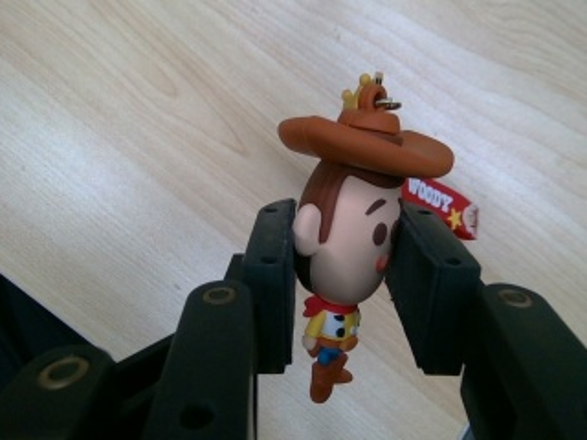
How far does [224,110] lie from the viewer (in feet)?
0.707

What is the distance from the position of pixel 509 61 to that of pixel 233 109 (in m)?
0.153

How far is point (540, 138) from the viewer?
214 mm

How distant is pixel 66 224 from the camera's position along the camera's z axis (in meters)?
0.218

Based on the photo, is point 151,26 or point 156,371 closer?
point 156,371

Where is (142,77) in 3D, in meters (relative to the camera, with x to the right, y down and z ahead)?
(-0.081, -0.076, 0.215)

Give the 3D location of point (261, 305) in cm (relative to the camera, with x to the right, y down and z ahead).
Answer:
(-0.6, 1.7, 8.0)

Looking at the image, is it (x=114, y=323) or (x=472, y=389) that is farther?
(x=114, y=323)

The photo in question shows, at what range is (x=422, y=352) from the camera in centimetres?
8.0

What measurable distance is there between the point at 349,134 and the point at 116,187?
17.1 cm

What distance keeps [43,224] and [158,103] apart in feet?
0.295

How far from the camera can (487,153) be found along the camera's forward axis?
0.703 ft

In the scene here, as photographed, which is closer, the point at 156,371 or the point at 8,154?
the point at 156,371

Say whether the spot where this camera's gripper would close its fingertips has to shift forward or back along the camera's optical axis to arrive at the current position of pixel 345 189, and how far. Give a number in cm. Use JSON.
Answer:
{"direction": "back", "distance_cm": 2.2}

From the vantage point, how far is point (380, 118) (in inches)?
3.53

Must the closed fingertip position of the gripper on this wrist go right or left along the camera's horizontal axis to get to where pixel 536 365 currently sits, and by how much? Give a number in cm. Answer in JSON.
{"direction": "right", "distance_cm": 2.1}

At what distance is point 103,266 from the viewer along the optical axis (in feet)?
0.716

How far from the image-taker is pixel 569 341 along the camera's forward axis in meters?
0.059

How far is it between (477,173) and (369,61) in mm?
85

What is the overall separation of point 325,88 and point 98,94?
0.399 feet

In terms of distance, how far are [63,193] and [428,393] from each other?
228 millimetres

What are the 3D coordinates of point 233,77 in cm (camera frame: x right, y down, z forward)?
(-3.2, -7.6, 21.5)

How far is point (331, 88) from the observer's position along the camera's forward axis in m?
0.214

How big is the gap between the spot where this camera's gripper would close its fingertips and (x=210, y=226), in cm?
12.1

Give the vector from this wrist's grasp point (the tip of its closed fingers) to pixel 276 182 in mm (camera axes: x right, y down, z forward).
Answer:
(-23, -29, 104)
